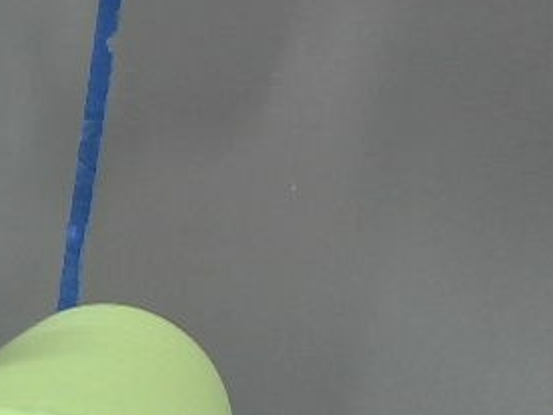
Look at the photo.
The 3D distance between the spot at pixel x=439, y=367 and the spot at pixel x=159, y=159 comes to 13 centimeters.
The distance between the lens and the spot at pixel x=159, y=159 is 36 centimeters.
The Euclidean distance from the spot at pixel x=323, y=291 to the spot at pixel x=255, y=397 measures 5 centimeters.
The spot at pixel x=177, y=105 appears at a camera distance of 35 centimeters.
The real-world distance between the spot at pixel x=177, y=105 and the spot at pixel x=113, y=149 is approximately 3 centimeters.
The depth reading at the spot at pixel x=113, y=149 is 37 centimeters.
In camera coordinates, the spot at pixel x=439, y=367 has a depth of 34 centimeters.
